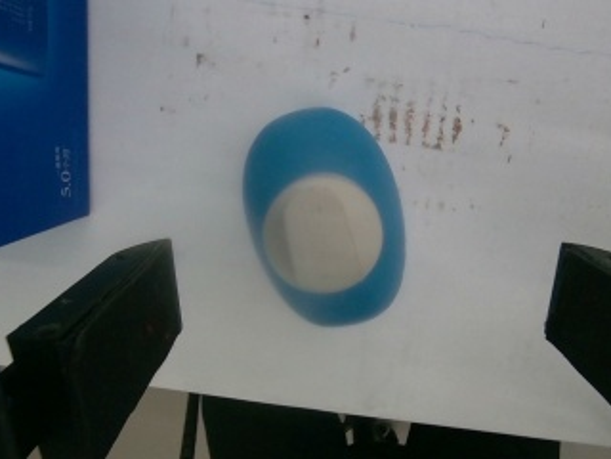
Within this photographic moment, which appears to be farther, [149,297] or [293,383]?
[293,383]

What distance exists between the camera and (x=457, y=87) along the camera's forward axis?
277 millimetres

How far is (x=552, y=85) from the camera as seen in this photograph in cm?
27.3

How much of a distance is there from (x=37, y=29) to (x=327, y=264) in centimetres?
22.8

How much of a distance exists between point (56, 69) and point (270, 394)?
0.905ft

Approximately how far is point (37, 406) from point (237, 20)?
26.7 cm

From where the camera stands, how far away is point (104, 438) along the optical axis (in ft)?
0.226

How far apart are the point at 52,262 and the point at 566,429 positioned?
43.8cm

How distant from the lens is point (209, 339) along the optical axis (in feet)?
1.087

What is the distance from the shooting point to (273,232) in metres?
0.110

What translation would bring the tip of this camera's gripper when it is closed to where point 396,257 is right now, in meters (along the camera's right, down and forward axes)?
(0.052, 0.012, 0.187)

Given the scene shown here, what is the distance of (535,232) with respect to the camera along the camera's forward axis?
11.79 inches

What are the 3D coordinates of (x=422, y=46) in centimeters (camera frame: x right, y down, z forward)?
(7.8, -12.1, 27.1)

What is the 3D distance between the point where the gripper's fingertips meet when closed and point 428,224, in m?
0.204

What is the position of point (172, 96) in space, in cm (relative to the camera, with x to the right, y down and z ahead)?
(-9.1, -9.1, 28.7)

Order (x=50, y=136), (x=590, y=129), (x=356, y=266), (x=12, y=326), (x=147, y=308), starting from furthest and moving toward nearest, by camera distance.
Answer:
(x=12, y=326) → (x=590, y=129) → (x=50, y=136) → (x=356, y=266) → (x=147, y=308)

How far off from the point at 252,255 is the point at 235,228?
0.024 meters

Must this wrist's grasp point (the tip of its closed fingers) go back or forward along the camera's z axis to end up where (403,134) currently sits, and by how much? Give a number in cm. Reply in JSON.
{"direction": "forward", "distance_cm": 17.3}

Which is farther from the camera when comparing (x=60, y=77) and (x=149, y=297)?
(x=60, y=77)

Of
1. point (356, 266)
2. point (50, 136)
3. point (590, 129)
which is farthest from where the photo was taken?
point (590, 129)

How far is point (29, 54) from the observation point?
0.227 m

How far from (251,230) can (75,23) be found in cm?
17.2

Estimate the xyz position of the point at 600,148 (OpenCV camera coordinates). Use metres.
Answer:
(0.207, -0.057, 0.282)

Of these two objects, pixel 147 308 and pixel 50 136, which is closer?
pixel 147 308

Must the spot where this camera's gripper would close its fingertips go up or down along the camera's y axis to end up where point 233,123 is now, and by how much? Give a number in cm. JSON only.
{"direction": "up", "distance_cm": 8.1}

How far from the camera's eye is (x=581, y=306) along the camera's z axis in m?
0.084

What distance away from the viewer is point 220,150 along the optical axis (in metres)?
0.295
